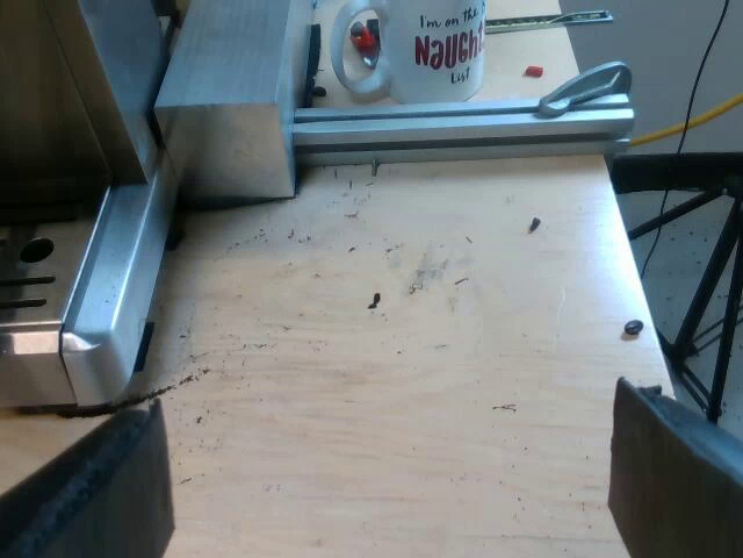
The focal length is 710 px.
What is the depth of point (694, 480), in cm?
8.4
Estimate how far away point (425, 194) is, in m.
0.49
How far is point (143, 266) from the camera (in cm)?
40.1
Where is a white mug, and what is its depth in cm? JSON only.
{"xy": [432, 55], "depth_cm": 51.8}
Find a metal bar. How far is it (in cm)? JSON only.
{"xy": [713, 194], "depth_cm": 97.9}
